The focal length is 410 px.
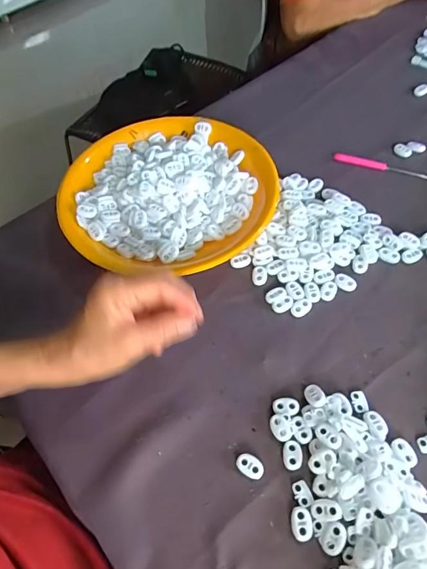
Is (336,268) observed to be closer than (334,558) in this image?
No

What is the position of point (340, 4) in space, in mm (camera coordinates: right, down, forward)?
(222, -490, 723)

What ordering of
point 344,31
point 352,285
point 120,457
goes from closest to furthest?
point 120,457 → point 352,285 → point 344,31

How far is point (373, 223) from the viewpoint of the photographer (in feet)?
1.523

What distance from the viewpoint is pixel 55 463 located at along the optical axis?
34.5 cm

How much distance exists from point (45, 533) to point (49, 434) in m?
0.075

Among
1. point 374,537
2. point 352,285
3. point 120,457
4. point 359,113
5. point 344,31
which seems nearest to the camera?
point 374,537

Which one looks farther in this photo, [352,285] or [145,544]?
[352,285]

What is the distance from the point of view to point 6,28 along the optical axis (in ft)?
7.023

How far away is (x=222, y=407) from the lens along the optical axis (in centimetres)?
36.5

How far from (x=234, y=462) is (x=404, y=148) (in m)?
0.438

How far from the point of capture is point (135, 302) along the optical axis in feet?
1.028

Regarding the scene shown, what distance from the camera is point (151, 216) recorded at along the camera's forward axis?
45.6 centimetres

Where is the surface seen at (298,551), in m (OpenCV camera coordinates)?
(0.062, 0.196, 0.303)

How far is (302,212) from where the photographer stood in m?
0.470

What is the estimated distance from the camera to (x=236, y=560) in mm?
302

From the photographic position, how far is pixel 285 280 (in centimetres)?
43.0

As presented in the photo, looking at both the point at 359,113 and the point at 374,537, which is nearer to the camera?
the point at 374,537

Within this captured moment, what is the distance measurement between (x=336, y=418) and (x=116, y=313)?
7.86 inches

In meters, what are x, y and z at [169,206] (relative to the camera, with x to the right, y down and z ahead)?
(-0.049, -0.087, 0.463)

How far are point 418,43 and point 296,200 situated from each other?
1.376ft

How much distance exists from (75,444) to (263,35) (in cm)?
94.6

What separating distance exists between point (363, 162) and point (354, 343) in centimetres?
25.6
